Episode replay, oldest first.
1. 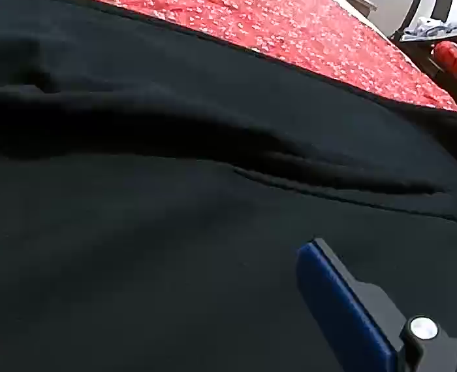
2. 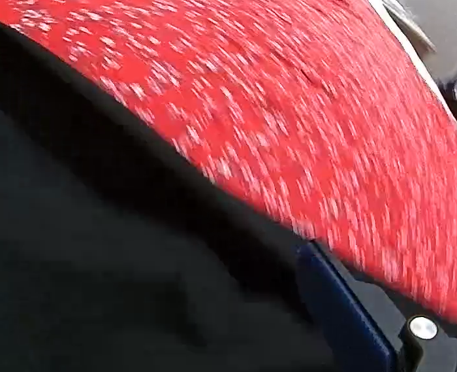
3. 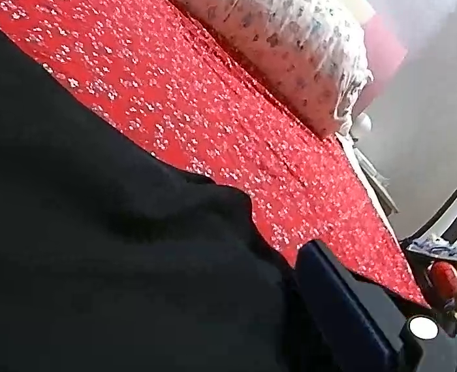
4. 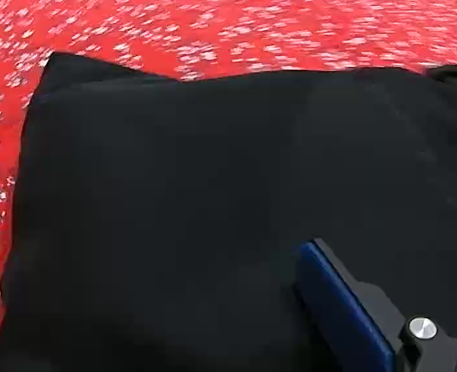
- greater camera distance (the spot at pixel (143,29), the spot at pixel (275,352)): The spot at pixel (143,29).
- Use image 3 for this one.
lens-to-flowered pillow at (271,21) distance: 111 cm.
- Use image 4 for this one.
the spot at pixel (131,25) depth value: 34 cm.
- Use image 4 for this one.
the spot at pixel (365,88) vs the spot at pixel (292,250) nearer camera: The spot at pixel (292,250).
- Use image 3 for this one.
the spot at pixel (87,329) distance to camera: 15 cm.
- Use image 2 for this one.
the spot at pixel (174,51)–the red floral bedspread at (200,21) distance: 10 cm.
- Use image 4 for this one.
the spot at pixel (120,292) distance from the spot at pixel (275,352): 5 cm.
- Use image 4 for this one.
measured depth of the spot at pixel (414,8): 51 cm.
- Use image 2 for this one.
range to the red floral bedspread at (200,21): 48 cm.
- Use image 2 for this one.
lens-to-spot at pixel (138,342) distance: 19 cm.
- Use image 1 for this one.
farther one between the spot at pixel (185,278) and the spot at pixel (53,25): The spot at pixel (53,25).
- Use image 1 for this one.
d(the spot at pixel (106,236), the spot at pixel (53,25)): 20 cm.
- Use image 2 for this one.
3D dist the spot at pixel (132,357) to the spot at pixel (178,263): 6 cm.
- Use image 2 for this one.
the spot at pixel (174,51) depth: 40 cm.
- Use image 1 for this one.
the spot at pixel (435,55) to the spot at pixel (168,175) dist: 168 cm.
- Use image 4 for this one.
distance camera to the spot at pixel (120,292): 12 cm.
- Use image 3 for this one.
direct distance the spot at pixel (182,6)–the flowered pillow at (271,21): 27 cm.
